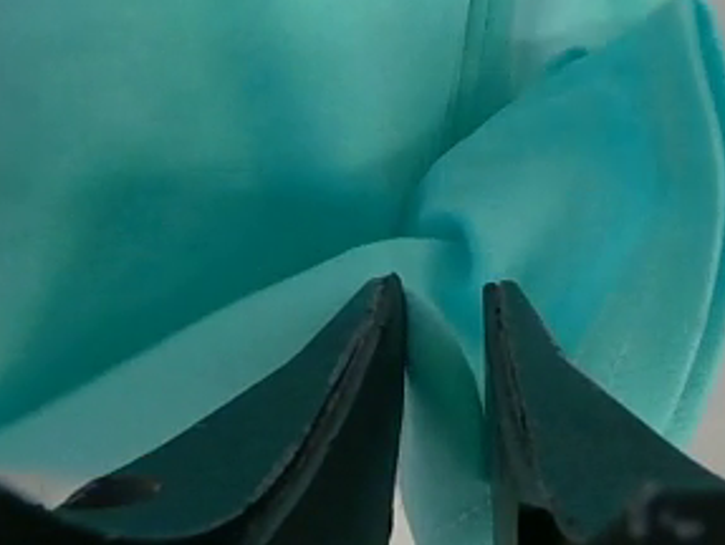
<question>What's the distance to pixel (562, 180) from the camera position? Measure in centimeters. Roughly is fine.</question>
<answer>20 cm</answer>
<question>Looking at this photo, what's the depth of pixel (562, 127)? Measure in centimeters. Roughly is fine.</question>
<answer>21 cm</answer>
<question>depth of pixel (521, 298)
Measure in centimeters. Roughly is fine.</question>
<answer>13 cm</answer>
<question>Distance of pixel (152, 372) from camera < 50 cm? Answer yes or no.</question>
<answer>Yes</answer>
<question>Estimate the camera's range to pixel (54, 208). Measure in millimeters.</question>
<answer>206 mm</answer>
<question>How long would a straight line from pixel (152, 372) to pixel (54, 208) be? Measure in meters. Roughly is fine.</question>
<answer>0.04 m</answer>
